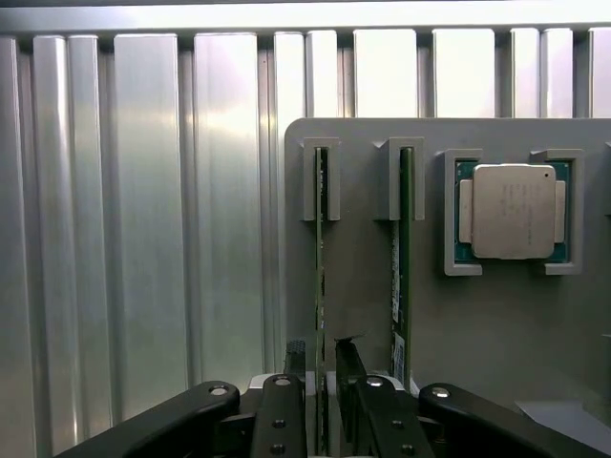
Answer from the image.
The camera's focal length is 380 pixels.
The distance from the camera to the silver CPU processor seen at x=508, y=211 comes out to 17 cm.
